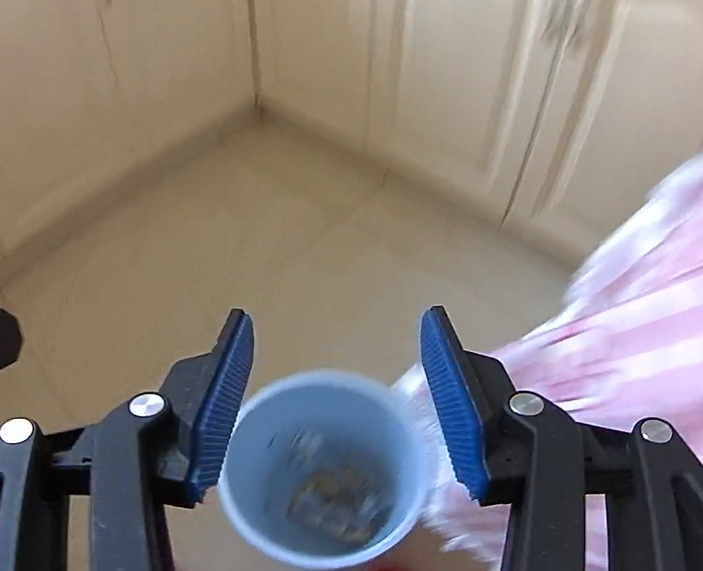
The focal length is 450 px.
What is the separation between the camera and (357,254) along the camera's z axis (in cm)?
102.7

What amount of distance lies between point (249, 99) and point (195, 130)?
20.6 cm

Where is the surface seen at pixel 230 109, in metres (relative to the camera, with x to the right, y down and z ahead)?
(-0.351, -0.500, 1.206)

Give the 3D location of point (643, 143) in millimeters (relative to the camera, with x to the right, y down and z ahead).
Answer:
(527, -228, 661)

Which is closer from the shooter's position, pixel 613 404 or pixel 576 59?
pixel 613 404

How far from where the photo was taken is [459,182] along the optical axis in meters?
1.008

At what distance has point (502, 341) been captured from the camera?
90.0cm

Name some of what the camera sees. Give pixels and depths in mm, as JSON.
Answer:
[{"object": "bin", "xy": [327, 469], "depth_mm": 660}]

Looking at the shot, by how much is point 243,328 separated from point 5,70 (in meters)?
0.913

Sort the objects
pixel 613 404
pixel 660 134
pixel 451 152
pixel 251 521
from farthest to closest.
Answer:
pixel 451 152 → pixel 660 134 → pixel 251 521 → pixel 613 404

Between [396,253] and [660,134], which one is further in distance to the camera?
[396,253]

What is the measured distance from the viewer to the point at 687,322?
0.139 m

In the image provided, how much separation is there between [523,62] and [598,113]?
0.167m

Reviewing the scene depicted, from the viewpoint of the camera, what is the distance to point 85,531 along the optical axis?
1.992 ft

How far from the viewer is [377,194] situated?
3.769 feet

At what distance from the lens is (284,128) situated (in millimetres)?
1317

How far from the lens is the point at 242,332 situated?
11.3 cm

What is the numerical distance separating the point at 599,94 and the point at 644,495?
0.800 m
